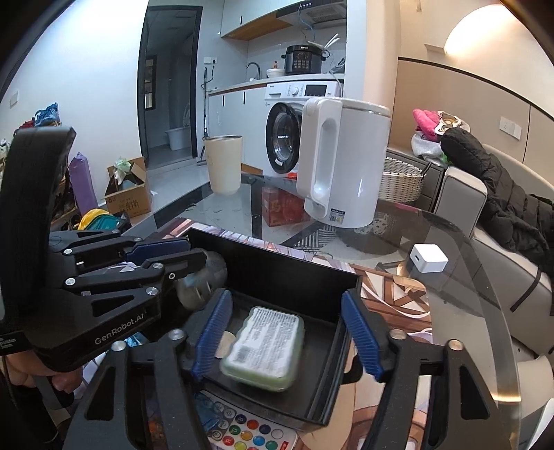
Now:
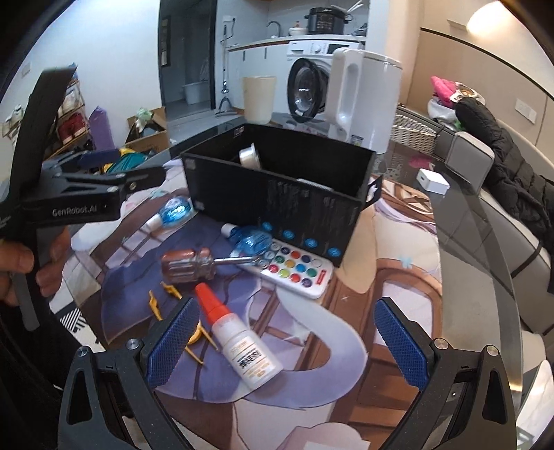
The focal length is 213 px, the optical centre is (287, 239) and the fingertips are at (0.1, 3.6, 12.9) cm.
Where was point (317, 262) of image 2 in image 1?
[278, 433]
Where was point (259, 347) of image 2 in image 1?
out of view
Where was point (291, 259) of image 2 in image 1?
[248, 429]
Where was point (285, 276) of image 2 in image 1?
[242, 449]
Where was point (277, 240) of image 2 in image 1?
[232, 405]
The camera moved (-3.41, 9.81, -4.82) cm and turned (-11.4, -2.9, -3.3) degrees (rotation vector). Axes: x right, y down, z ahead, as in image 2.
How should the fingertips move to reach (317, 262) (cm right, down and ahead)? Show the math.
In image 1: (278, 433)
Lens distortion: too large to triangulate
Estimated depth ~ 18.2 cm
Right of the camera = (x - centre x) * depth / focal length = (317 - 287) * 18.2 / 213 = 2.6 cm
Down from the camera = (y - centre y) * depth / focal length = (262 - 239) * 18.2 / 213 = 2.0 cm
Offset = (right, down, depth) - fingertips = (2.6, 2.0, 18.2) - (0.1, 3.6, 12.9) = (2.5, -1.6, 5.3) cm
Between the fingers? no
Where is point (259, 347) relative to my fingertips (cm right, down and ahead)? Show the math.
In image 1: out of view, so can't triangulate
Estimated depth ~ 11.7 cm
Right of the camera ~ -1.7 cm
Down from the camera ~ 6.6 cm
Offset = (right, down, depth) - fingertips = (-1.7, 6.6, 11.7) - (0.1, 3.6, 12.9) = (-1.8, 3.0, -1.2) cm
Between the fingers? no
